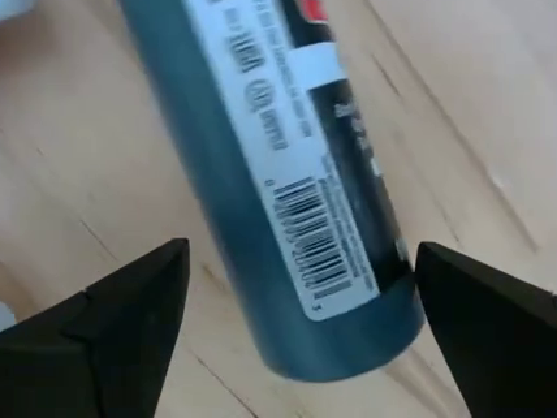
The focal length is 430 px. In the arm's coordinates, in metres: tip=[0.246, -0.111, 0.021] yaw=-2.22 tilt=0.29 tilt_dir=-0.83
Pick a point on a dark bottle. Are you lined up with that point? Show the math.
Dark bottle: pixel (264, 156)
Going straight down, the gripper lands at: (305, 257)
Gap right in the picture ≈ -0.011 m
Gap up in the picture ≈ 0.026 m
Picture right, in the arm's axes = (cos(yaw), sin(yaw)) = (cos(-2.22), sin(-2.22)) = (-0.605, -0.797)
Picture up, in the arm's axes = (-sin(yaw), cos(yaw)) = (0.797, -0.605)
Move = gap right * picture right + gap up * picture up = -0.011 * (-0.605, -0.797) + 0.026 * (0.797, -0.605) = (0.027, -0.007) m
Goal = tip + move = (0.246, -0.111) + (0.027, -0.007) = (0.273, -0.118) m
Distance to move = sqrt(0.027^2 + (-0.007)^2) = 0.028 m
Lined up (within 0.02 m)? 0.028 >= 0.02, so no
